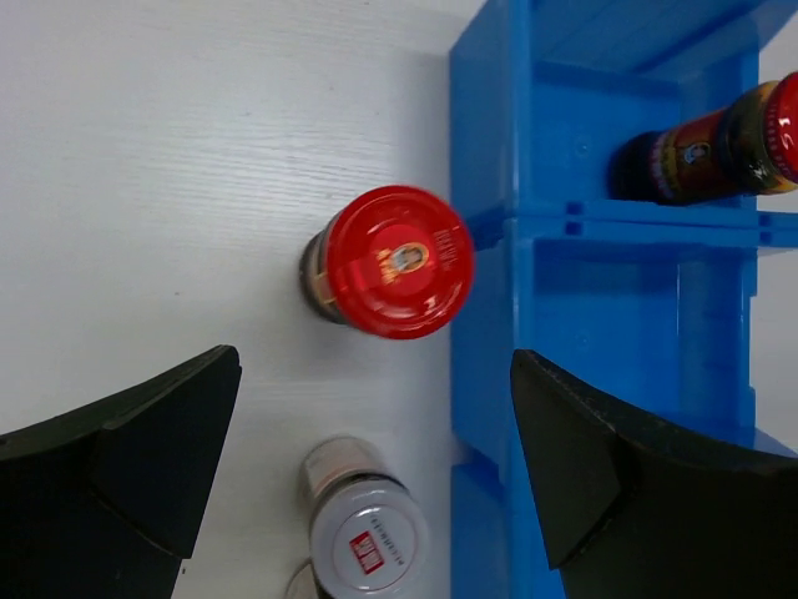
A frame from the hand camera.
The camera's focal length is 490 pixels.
Compute the distance along the gripper's forward axis from the finger tips to the blue three-compartment bin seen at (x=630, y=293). In inches, please. 6.9
Fingertips to the dark brown red-capped bottle seen at (x=738, y=150): how far in inches? 10.8
By how much, and which way, is the blue three-compartment bin off to the side of the gripper in inches? right: 7.8
